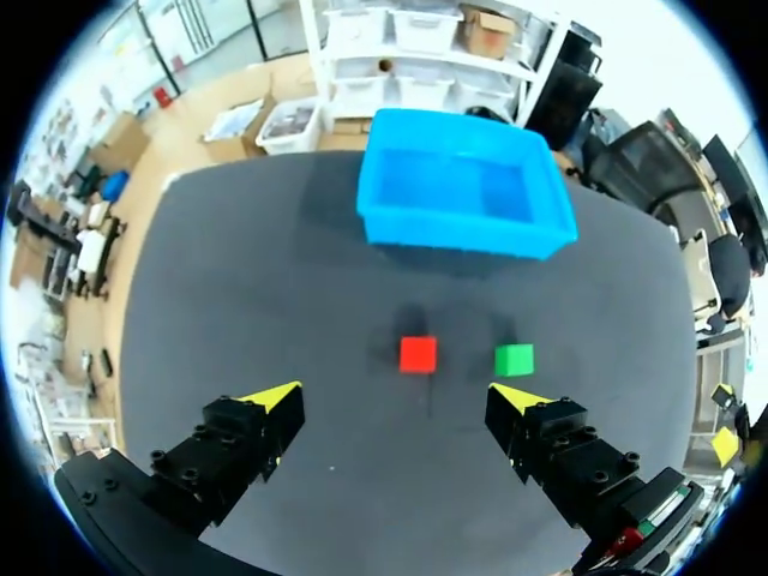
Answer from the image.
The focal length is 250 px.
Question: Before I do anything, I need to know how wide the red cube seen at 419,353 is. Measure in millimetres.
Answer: 33 millimeters

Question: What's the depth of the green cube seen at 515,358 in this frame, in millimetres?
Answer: 219 millimeters

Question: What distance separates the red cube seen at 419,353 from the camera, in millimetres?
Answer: 218 millimeters

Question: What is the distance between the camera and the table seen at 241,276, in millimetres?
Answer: 263 millimeters

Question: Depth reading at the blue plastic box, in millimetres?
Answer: 234 millimeters

